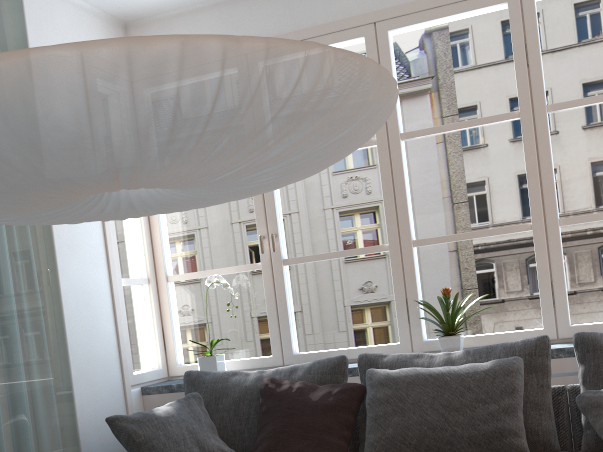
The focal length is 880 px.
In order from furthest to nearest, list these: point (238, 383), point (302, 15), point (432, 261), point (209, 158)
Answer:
point (432, 261) → point (302, 15) → point (238, 383) → point (209, 158)

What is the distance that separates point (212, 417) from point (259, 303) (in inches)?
2399

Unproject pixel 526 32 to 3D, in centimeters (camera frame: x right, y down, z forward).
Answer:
(104, -88, 434)

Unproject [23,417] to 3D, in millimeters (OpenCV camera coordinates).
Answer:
(-1163, 794, 3574)

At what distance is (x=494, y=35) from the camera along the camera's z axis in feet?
196

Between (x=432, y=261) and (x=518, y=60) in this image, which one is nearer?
(x=518, y=60)

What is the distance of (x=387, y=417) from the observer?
11.8ft

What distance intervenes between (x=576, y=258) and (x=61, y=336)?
5592cm

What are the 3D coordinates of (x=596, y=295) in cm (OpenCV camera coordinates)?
(1823, 438, 5594)

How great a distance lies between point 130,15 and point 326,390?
237cm

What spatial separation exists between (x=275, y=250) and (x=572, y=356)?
157 centimetres

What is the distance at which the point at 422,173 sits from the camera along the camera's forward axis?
2388 inches

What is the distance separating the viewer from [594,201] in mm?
56497

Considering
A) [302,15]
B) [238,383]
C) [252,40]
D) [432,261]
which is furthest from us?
[432,261]

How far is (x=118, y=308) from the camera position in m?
4.44

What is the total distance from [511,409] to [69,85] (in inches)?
94.5

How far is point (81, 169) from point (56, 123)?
0.63 feet

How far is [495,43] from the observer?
59.7 m

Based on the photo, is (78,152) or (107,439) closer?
(78,152)

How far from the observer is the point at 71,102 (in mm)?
1680

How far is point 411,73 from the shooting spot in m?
61.1

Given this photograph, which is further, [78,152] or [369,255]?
[369,255]

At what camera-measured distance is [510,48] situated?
5926cm
